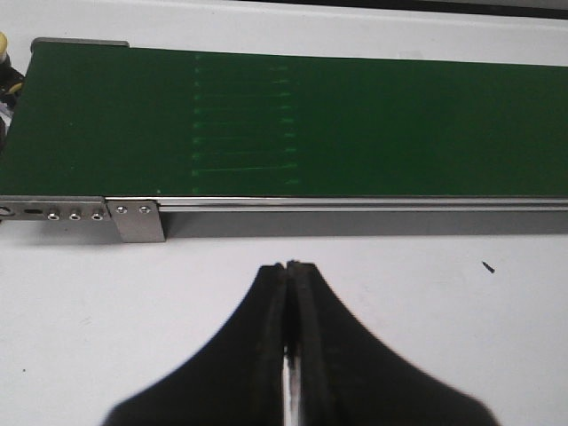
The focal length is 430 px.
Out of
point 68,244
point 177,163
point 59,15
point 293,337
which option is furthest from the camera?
point 59,15

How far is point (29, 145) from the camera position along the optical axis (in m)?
0.318

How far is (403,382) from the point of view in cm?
6.6

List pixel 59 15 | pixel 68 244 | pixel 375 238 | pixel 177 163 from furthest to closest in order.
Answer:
1. pixel 59 15
2. pixel 375 238
3. pixel 68 244
4. pixel 177 163

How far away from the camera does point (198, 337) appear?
1.086 feet

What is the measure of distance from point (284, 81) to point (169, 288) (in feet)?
0.654

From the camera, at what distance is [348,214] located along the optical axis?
1.315 feet

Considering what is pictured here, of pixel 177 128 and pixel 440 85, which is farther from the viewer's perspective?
pixel 440 85

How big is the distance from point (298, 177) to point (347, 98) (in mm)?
97

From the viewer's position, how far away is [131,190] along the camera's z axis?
30.9 cm

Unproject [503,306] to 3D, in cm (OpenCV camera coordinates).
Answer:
(18.6, 9.6, 37.3)

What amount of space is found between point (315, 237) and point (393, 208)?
0.254 feet

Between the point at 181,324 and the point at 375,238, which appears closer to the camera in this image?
the point at 181,324

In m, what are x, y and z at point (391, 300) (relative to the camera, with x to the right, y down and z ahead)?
(0.089, 0.089, 0.363)

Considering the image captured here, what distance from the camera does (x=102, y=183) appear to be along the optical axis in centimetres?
30.9

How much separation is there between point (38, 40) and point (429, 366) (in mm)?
416

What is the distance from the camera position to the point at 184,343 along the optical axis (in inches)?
12.91

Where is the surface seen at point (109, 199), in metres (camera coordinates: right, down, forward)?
(-0.122, 0.004, 0.304)

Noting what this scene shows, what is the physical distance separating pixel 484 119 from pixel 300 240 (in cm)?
19.3

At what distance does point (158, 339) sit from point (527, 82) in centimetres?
39.9

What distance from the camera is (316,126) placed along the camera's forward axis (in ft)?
1.179

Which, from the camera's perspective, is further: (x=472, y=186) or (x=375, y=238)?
(x=375, y=238)

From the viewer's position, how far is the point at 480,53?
54.0 cm
